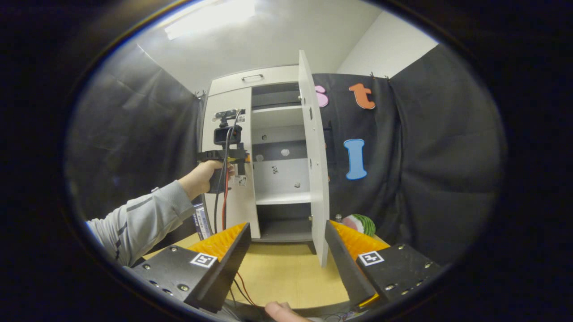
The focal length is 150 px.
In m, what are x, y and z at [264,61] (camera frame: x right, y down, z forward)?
(-0.353, -1.798, 1.655)

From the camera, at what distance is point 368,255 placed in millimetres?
64

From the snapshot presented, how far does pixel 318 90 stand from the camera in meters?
0.95

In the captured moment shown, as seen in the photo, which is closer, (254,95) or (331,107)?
(254,95)

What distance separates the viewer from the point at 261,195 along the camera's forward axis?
769 millimetres

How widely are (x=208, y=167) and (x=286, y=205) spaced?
0.70 meters

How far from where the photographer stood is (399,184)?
2.868 ft

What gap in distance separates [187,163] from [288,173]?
0.78 metres

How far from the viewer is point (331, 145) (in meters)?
0.94

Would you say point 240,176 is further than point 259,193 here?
No

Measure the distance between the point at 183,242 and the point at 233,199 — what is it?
0.66 m

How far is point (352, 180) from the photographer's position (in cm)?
93.9

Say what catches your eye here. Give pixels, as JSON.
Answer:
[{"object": "wooden tabletop", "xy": [282, 277]}]

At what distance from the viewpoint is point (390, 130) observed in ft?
2.78

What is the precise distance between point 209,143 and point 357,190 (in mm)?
998

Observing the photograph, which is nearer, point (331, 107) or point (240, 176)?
point (240, 176)

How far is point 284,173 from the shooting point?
90.6cm

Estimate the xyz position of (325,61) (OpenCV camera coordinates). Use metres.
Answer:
(0.641, -1.963, 1.763)
